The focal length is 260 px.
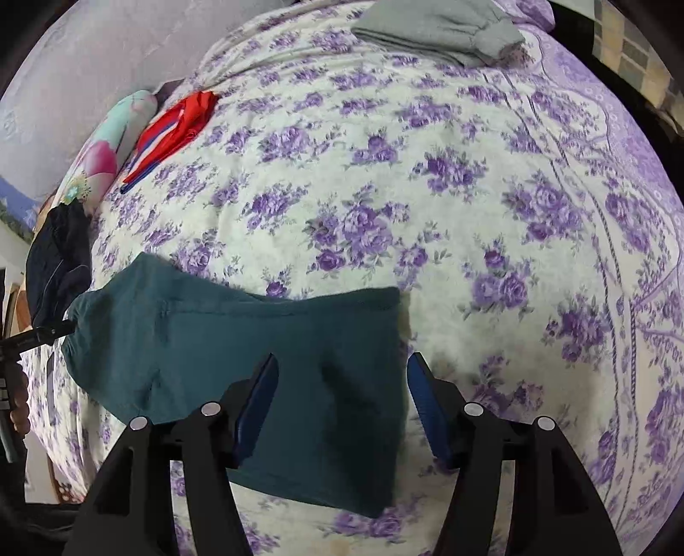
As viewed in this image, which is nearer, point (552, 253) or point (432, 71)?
point (552, 253)

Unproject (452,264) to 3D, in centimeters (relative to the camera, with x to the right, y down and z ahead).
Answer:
(7.2, -1.6, 16.4)

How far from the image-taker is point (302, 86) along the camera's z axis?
306 millimetres

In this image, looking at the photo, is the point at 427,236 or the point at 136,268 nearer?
the point at 427,236

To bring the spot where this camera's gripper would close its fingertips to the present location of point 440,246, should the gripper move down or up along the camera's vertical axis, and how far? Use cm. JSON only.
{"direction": "up", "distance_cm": 6.6}

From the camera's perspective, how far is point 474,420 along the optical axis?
6.8 centimetres

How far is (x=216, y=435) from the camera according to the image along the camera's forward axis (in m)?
0.064

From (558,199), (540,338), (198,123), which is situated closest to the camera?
(540,338)

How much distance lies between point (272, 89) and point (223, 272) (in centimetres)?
33.0

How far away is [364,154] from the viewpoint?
0.219m

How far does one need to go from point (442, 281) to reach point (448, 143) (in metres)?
0.139

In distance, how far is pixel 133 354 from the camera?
195 mm

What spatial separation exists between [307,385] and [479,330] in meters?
0.110

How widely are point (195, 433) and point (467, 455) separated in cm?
7.9

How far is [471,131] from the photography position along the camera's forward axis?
0.669ft

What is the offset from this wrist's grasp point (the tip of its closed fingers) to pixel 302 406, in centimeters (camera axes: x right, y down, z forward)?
(-2.6, 3.5, 2.0)

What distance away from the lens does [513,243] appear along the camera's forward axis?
158 millimetres

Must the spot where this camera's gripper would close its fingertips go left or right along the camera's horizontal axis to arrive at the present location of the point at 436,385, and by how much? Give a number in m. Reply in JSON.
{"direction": "right", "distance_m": 0.033}

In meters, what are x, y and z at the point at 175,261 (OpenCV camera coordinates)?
(-0.174, -0.029, 0.232)

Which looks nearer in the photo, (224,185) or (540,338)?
(540,338)

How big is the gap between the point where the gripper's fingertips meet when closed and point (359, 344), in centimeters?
2.8

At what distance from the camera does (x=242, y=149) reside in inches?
10.82

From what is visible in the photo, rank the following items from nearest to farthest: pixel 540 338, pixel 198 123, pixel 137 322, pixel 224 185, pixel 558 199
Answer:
pixel 540 338 < pixel 558 199 < pixel 137 322 < pixel 224 185 < pixel 198 123

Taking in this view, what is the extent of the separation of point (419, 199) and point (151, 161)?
0.481 metres

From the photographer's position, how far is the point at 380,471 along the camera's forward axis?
0.124 meters

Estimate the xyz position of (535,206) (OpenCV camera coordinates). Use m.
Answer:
(0.152, -0.066, 0.161)

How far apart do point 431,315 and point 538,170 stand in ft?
0.564
